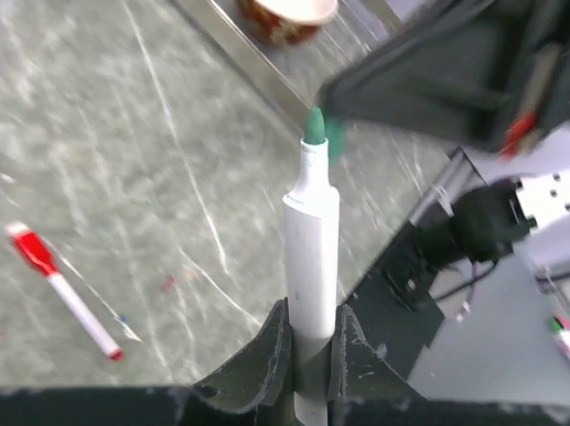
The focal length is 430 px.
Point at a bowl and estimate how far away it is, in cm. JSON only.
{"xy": [281, 20], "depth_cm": 43.3}
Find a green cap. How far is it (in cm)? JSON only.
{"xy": [313, 135], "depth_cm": 8.1}
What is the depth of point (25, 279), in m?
0.287
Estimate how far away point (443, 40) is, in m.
0.180
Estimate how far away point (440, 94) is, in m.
0.192
